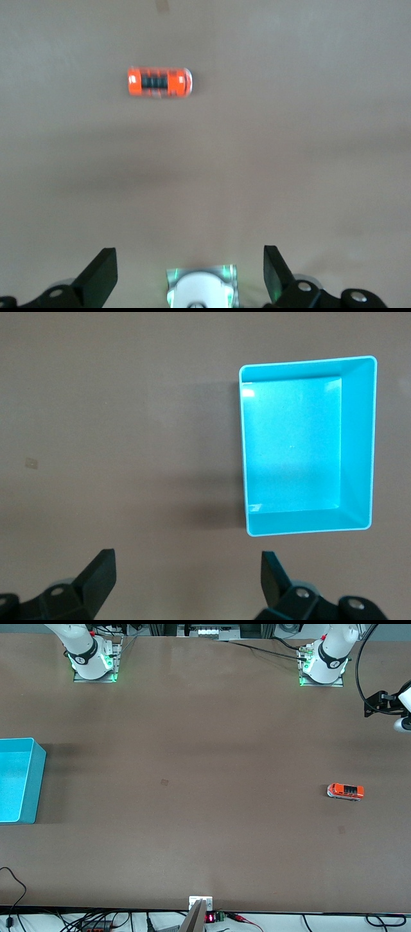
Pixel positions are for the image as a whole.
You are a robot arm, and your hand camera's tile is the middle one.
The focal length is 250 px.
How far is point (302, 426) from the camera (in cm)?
55.0
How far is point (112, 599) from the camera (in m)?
0.619
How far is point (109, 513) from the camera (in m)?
0.588
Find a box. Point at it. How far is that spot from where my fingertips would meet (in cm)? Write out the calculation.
Where the fingertips would meet: at (190, 557), depth ~ 16.4 cm
Box: at (356, 440), depth ~ 50.3 cm
Ahead = object depth - fingertip depth = 50.3 - 16.4 = 33.9 cm
Right of the fingertips ~ 31.6 cm
Down from the fingertips ~ -11.4 cm
Distance = sqrt(ahead**2 + right**2 + down**2) = sqrt(33.9**2 + 31.6**2 + (-11.4)**2) = 47.7 cm
